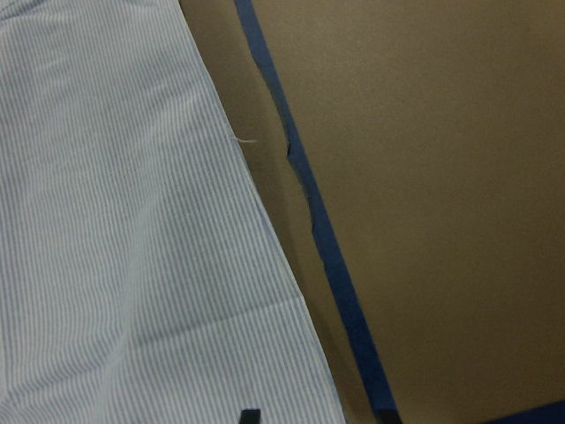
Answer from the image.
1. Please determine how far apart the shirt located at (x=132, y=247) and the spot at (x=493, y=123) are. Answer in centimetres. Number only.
18.4
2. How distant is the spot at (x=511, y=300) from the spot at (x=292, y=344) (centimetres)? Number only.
9.2
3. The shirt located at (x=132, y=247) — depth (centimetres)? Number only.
20.8
